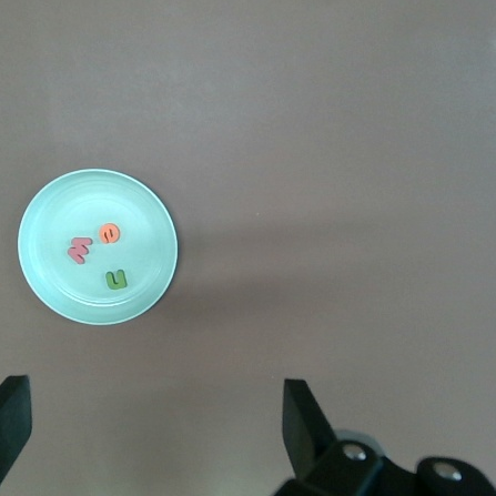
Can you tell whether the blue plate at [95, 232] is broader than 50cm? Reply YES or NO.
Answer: NO
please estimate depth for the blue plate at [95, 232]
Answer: about 55.0cm
